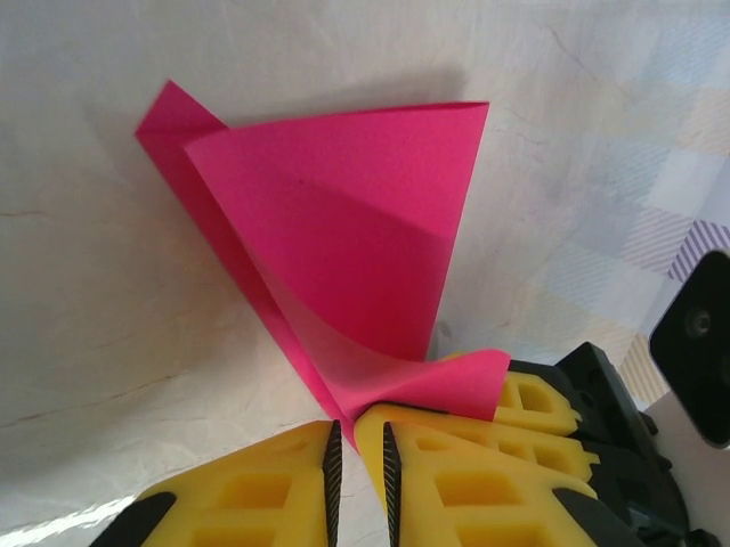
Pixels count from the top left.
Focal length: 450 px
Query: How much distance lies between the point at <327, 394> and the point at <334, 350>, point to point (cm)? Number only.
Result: 1.6
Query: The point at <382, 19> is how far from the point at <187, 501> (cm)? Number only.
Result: 9.4
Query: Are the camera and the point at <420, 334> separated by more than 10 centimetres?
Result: yes
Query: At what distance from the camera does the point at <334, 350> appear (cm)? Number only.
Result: 12.0
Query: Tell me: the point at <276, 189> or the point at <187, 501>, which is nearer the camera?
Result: point at <187, 501>
